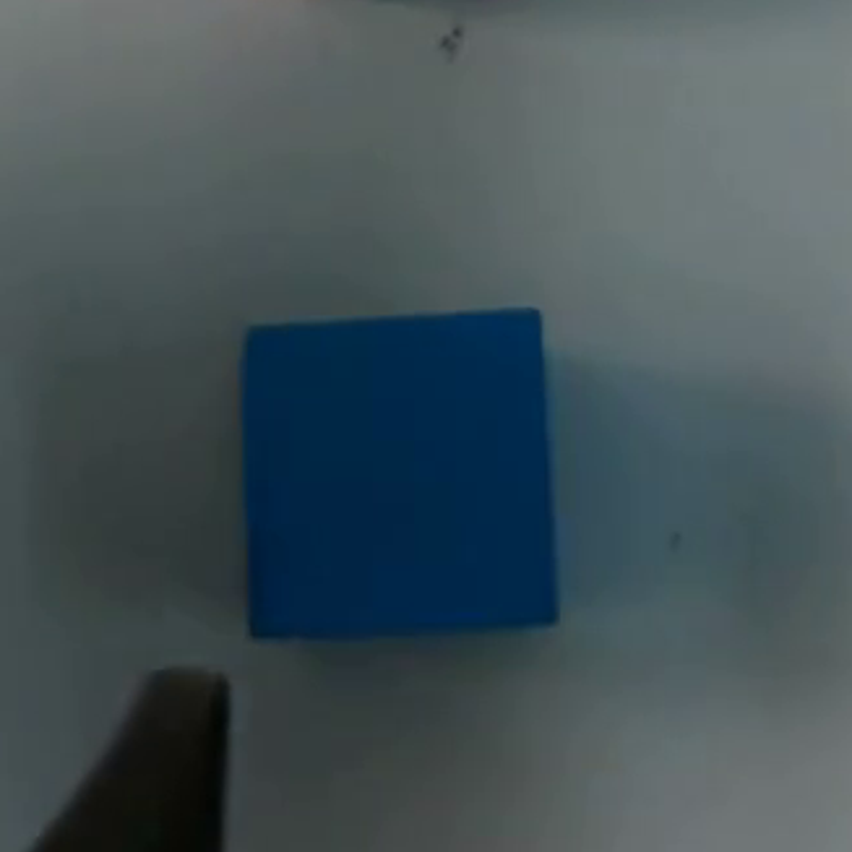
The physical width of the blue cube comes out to 5 cm.
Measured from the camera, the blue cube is 25 cm away.
